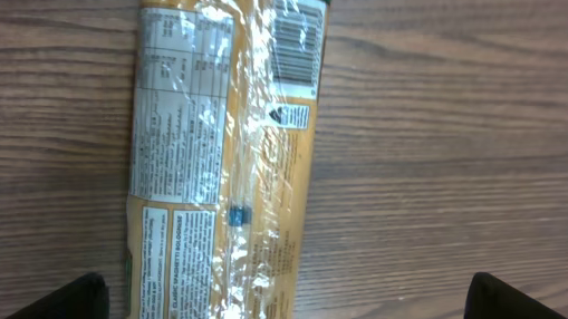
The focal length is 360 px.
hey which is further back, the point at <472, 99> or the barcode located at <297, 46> point at <472, 99>
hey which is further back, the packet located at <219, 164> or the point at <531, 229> point at <531, 229>
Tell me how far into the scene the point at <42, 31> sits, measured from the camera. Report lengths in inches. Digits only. 6.4
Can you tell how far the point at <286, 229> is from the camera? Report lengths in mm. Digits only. 175
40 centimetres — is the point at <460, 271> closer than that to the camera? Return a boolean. true
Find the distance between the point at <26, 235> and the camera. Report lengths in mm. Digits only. 175
